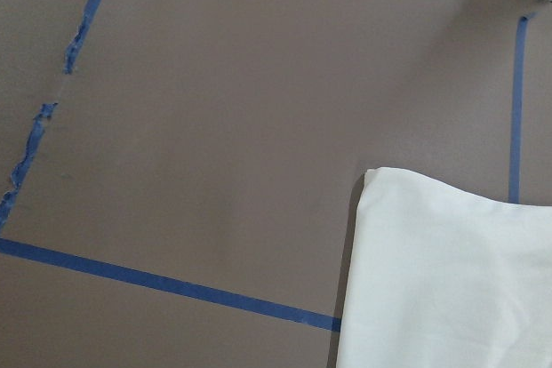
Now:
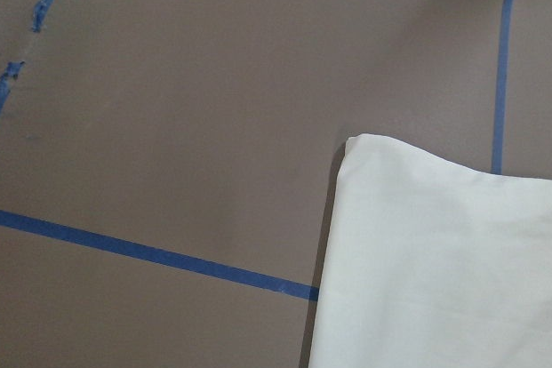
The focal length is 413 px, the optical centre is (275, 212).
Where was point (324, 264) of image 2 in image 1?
[345, 295]
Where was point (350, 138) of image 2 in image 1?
[369, 170]
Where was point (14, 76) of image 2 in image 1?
[48, 117]
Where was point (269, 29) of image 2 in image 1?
[289, 65]
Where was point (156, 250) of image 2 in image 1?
[184, 283]
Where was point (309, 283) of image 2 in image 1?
[331, 313]
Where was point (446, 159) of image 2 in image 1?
[464, 189]
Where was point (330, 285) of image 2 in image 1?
[351, 317]
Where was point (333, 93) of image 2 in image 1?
[352, 126]
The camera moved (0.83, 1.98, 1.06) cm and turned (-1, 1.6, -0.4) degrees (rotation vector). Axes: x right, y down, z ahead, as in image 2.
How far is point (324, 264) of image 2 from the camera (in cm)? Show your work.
In image 1: (345, 295)
Lens distortion: small
With the camera's turn undone = (345, 295) rotated by (1, -1.6, 0.4) degrees = (332, 288)
Disparity in y = 288 - 264 = 24 px
Pixels from centre = 288 - 212 = 76 px
Depth = (focal length × move down - pixels from centre × move ahead) / disparity = (413 × 1.98 - 76 × 1.06) / 24 = (817.74 - 80.56) / 24 = 737.18 / 24 = 30.7 cm
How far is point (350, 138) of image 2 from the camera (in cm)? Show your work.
In image 1: (369, 170)
Lens distortion: small
With the camera's turn undone = (369, 170) rotated by (1, -1.6, 0.4) degrees = (357, 164)
Disparity in y = 164 - 138 = 26 px
Pixels from centre = 164 - 212 = -48 px
Depth = (focal length × move down - pixels from centre × move ahead) / disparity = (413 × 1.98 - (-48) × 1.06) / 26 = (817.74 - (-50.88)) / 26 = 868.62 / 26 = 33.4 cm
